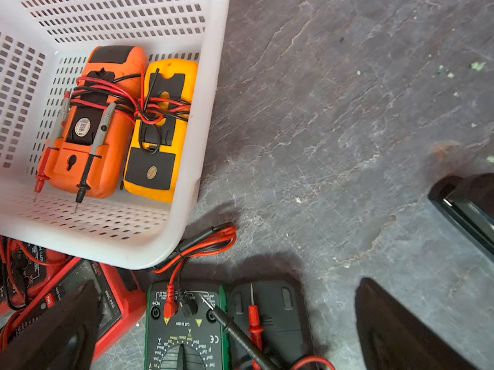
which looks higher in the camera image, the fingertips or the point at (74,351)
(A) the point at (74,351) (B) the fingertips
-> B
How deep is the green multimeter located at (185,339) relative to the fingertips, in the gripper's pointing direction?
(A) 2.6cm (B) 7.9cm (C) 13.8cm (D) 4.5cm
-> B
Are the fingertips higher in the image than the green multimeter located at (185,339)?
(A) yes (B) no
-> A
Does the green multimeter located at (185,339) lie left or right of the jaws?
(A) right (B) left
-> B
